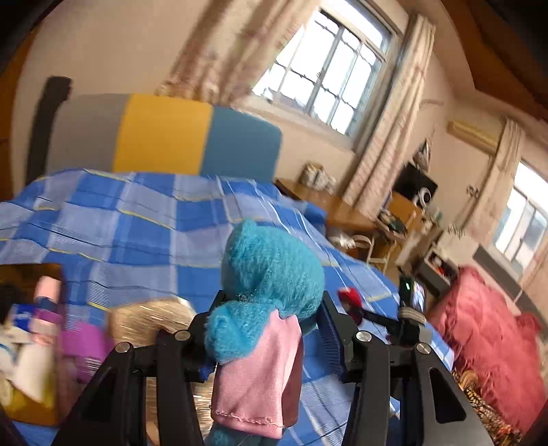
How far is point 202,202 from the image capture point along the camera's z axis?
0.691m

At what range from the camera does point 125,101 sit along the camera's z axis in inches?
22.16

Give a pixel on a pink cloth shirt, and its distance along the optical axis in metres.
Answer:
[263, 366], 0.070 metres

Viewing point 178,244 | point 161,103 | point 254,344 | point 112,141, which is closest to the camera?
point 254,344

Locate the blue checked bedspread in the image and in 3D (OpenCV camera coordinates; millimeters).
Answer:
(137, 220), at (-360, -53, 481)

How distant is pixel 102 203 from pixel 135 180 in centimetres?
17.4

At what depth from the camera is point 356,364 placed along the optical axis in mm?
61

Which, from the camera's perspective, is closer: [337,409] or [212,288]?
[337,409]

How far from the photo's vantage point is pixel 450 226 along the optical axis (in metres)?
2.082

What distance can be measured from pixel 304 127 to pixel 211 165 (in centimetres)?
79.4

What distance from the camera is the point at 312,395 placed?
0.281 m

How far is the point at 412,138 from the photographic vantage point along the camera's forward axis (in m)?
1.378

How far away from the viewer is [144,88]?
2.272 ft

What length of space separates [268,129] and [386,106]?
1.151 metres

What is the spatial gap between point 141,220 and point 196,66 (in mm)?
787

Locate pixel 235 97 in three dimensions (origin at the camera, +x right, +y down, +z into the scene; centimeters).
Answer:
(-17.8, -70.3, 85.9)

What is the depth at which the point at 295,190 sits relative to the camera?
125.4 cm

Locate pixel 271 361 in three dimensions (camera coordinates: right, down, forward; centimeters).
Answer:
(0.0, 4.7, 7.2)

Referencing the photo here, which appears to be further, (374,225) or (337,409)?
(374,225)
